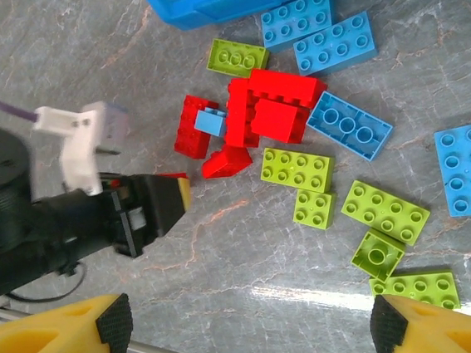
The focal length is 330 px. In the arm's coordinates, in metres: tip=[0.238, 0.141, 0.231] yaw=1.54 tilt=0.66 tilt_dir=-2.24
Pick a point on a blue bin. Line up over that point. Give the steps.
Blue bin: at (189, 10)
Going straight down, the gripper lands at: (381, 212)
Gap right in the image: about -0.161 m
Gap up in the image: about 0.179 m
Image right, in the arm's axes = (cos(yaw), sin(yaw)) = (cos(1.54), sin(1.54)) = (0.031, 1.000)
Image up, in the arm's axes = (-sin(yaw), cos(yaw)) = (-1.000, 0.031)
Move = gap right * image right + gap up * image up = -0.161 * (0.031, 1.000) + 0.179 * (-1.000, 0.031) = (-0.184, -0.155) m
Goal = tip + move = (0.238, 0.141) + (-0.184, -0.155) = (0.054, -0.014) m
Distance to move = sqrt((-0.184)^2 + (-0.155)^2) = 0.241 m
Lined up already (within 0.02 m)? 0.241 >= 0.02, so no
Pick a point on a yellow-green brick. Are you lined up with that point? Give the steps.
Yellow-green brick: at (232, 58)
Going straight down, the gripper lands at: (381, 212)
Gap right in the image: about -0.146 m
Gap up in the image: about 0.146 m
Image right, in the arm's axes = (cos(yaw), sin(yaw)) = (cos(1.54), sin(1.54)) = (0.031, 1.000)
Image up, in the arm's axes = (-sin(yaw), cos(yaw)) = (-1.000, 0.031)
Move = gap right * image right + gap up * image up = -0.146 * (0.031, 1.000) + 0.146 * (-1.000, 0.031) = (-0.151, -0.141) m
Goal = tip + move = (0.238, 0.141) + (-0.151, -0.141) = (0.087, 0.000) m
Distance to move = sqrt((-0.151)^2 + (-0.141)^2) = 0.207 m
Lined up (within 0.02 m)? 0.207 >= 0.02, so no
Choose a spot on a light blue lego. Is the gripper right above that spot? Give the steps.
Light blue lego: at (463, 147)
Going straight down, the gripper lands at: (381, 212)
Gap right in the image: about 0.054 m
Gap up in the image: about 0.053 m
Image right, in the arm's axes = (cos(yaw), sin(yaw)) = (cos(1.54), sin(1.54)) = (0.031, 1.000)
Image up, in the arm's axes = (-sin(yaw), cos(yaw)) = (-1.000, 0.031)
Move = gap right * image right + gap up * image up = 0.054 * (0.031, 1.000) + 0.053 * (-1.000, 0.031) = (-0.051, 0.056) m
Goal = tip + move = (0.238, 0.141) + (-0.051, 0.056) = (0.187, 0.197) m
Distance to move = sqrt((-0.051)^2 + 0.056^2) = 0.076 m
Lined up (within 0.02 m)? 0.076 >= 0.02, so no
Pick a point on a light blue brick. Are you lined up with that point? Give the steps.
Light blue brick: at (342, 46)
Going straight down, the gripper lands at: (381, 212)
Gap right in the image: about -0.032 m
Gap up in the image: about 0.136 m
Image right, in the arm's axes = (cos(yaw), sin(yaw)) = (cos(1.54), sin(1.54)) = (0.031, 1.000)
Image up, in the arm's axes = (-sin(yaw), cos(yaw)) = (-1.000, 0.031)
Move = gap right * image right + gap up * image up = -0.032 * (0.031, 1.000) + 0.136 * (-1.000, 0.031) = (-0.137, -0.028) m
Goal = tip + move = (0.238, 0.141) + (-0.137, -0.028) = (0.101, 0.113) m
Distance to move = sqrt((-0.137)^2 + (-0.028)^2) = 0.140 m
Lined up (within 0.02 m)? 0.140 >= 0.02, so no
